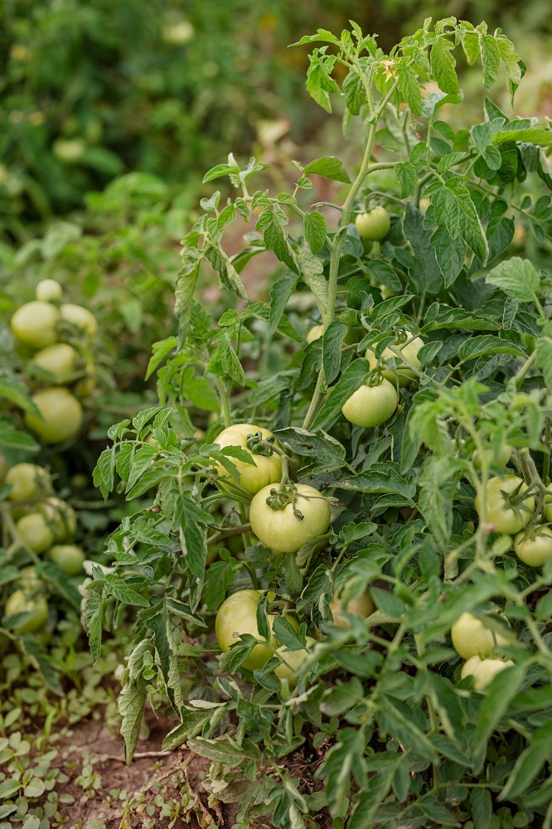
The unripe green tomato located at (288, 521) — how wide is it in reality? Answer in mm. Best guess: 60 millimeters.
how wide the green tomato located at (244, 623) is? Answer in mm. Close to 62 millimeters.
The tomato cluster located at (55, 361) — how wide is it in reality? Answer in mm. Close to 68 millimeters.
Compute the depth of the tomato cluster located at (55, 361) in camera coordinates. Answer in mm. 1294 millimeters.
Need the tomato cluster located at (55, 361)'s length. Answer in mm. I'd guess 176 millimeters.
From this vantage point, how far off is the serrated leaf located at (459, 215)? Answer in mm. Close to 907 millimeters.
